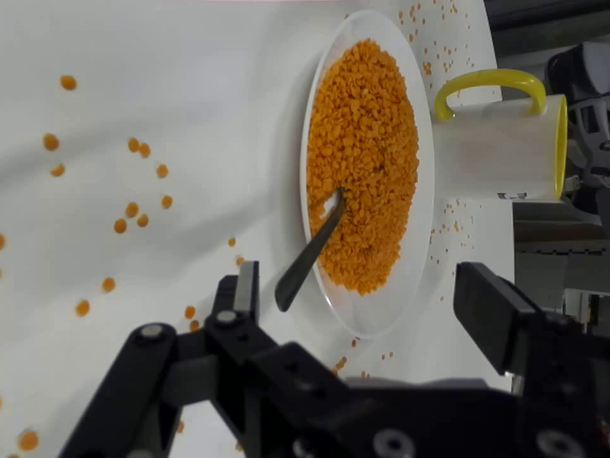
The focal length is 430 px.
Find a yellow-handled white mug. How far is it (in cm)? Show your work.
Position in the image: (499, 138)
Edges: (498, 198), (501, 69)
Size in the image = √((501 − 498)² + (198 − 69)²) = 129 px
True size ≈ 9.9 cm
Depth = focal length × true size ÷ size in the image = 430 × 9.9 ÷ 129 = 33.0 cm
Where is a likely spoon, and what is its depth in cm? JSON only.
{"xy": [288, 287], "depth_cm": 16.5}
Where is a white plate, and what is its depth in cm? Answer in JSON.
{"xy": [370, 312], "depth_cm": 26.7}
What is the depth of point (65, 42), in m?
0.121
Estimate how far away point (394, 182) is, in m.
0.262
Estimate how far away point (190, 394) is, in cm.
11.0
